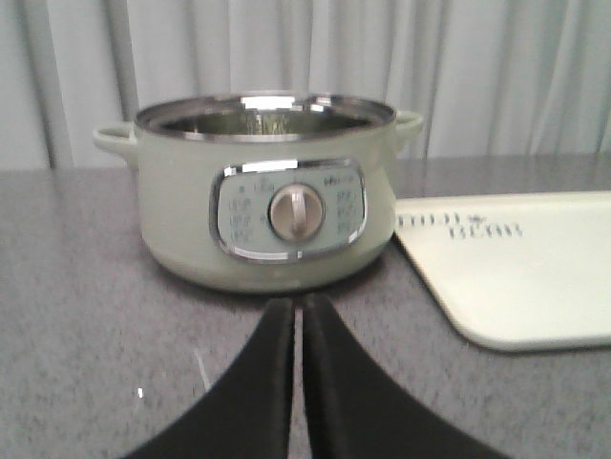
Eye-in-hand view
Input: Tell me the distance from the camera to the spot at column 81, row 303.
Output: 390 millimeters
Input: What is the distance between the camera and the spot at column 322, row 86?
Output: 742 millimeters
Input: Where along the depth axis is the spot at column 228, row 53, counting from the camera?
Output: 726 millimeters
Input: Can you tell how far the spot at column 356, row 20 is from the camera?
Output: 732 millimeters
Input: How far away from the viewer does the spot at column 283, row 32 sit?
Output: 729 millimeters
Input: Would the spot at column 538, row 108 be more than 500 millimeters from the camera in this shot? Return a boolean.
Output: True
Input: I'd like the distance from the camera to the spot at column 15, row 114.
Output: 731 millimeters
